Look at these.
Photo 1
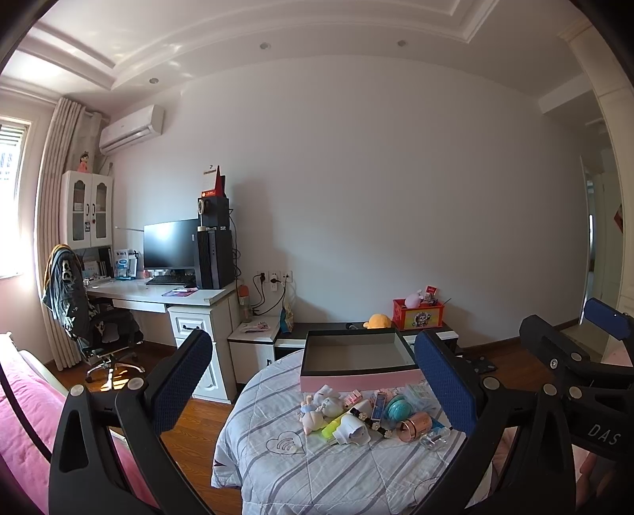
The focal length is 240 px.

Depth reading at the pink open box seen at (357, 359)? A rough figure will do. Estimated at 0.6 m.
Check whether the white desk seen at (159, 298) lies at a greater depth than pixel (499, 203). no
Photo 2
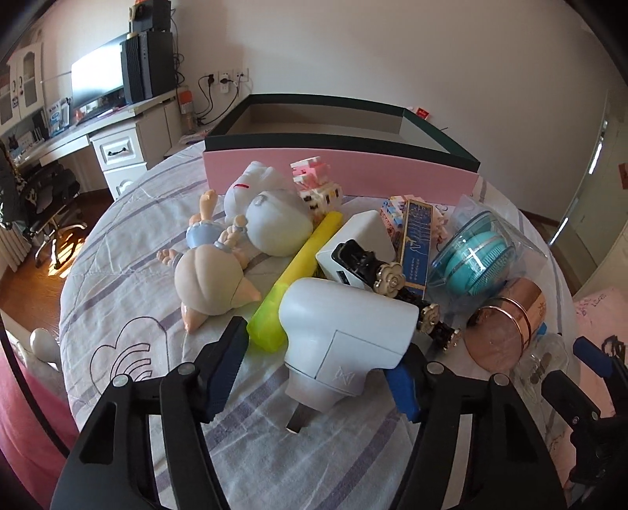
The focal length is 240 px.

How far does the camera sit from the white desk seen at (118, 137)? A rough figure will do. 0.7 m, roughly.
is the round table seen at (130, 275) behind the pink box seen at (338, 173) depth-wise no
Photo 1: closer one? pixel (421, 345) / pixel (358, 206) Should be pixel (421, 345).
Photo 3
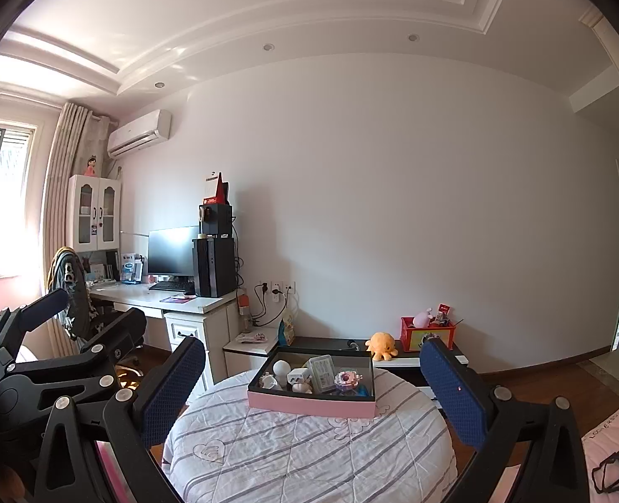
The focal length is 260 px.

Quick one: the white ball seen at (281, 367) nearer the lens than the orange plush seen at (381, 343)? yes
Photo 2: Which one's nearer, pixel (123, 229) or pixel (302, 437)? The nearer one is pixel (302, 437).
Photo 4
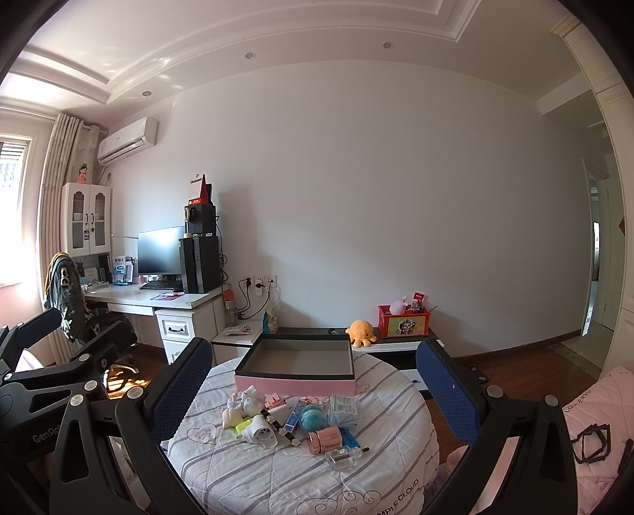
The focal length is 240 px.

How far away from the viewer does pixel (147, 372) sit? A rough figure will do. About 1.6 m from the camera.
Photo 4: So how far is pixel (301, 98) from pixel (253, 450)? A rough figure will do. They're about 2.1 m apart.
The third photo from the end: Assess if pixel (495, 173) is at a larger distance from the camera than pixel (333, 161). yes
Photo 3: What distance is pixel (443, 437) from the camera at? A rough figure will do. 0.3 m.
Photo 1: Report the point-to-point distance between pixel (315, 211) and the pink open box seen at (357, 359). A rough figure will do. 1.2 m or so.
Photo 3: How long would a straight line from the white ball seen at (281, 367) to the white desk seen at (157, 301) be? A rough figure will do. 1.2 m
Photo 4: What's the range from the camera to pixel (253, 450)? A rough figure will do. Around 0.3 m.
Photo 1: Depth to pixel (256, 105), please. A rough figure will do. Looks like 1.6 m.
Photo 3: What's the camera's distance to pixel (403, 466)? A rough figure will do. Looks like 0.3 m.
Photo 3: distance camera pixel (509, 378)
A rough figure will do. The depth is 1.4 m.
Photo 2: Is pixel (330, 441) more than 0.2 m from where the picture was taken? no
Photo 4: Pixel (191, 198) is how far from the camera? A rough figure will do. About 1.5 m from the camera.
